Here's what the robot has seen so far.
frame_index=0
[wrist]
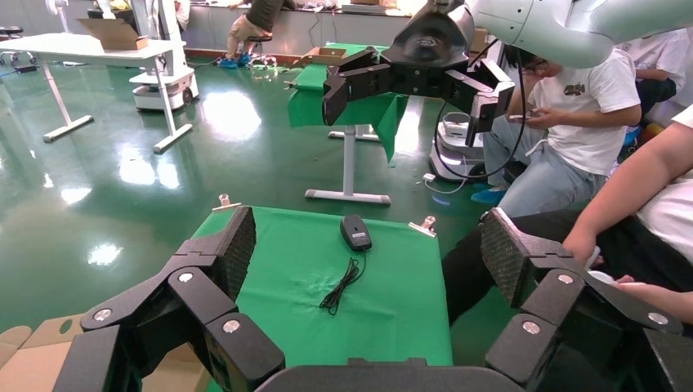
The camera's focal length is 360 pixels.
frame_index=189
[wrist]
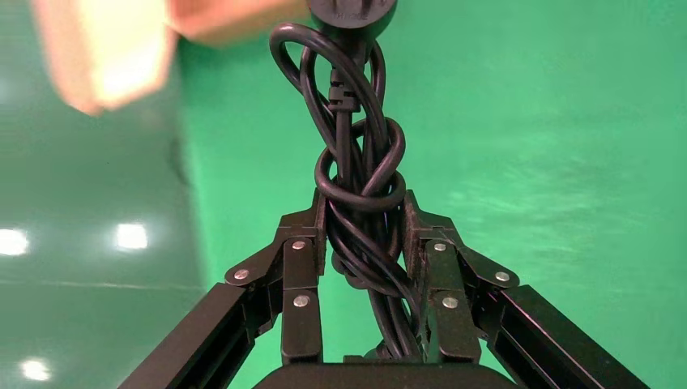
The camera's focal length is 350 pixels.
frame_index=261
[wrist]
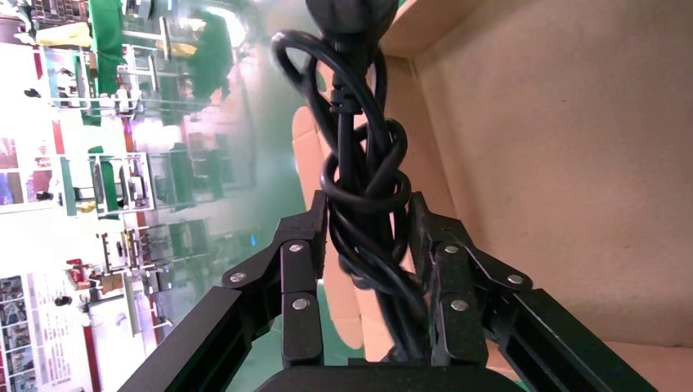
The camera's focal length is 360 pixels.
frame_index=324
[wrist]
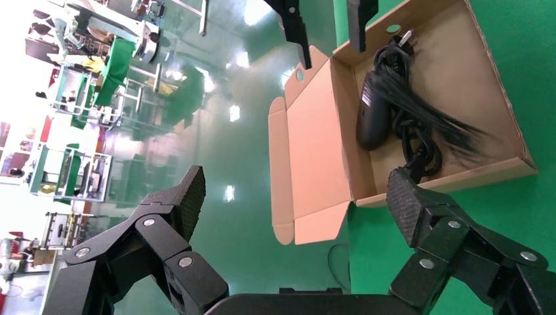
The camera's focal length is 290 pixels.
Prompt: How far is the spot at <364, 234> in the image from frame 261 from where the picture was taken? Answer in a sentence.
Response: I'd estimate 15 centimetres.

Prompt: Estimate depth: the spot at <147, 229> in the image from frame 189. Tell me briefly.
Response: 43 centimetres, roughly.

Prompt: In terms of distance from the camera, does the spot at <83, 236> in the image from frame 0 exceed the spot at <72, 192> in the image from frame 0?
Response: No

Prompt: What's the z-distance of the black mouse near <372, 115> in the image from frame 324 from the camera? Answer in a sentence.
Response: The black mouse near <372, 115> in the image from frame 324 sits about 38 centimetres away.

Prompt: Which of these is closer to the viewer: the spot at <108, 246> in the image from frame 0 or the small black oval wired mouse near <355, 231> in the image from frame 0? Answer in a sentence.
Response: The small black oval wired mouse near <355, 231> in the image from frame 0 sits closer.

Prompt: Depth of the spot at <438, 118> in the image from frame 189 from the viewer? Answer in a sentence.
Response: I'd estimate 33 centimetres.

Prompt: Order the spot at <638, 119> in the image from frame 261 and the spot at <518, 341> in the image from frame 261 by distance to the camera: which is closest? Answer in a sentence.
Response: I'd say the spot at <518, 341> in the image from frame 261.

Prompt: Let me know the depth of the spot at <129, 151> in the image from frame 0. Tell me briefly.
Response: Roughly 292 centimetres from the viewpoint.

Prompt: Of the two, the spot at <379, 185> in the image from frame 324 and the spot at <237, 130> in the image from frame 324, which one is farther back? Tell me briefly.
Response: Farther: the spot at <237, 130> in the image from frame 324

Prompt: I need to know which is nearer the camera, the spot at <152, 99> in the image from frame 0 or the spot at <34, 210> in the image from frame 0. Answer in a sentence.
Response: The spot at <34, 210> in the image from frame 0 is the nearer one.

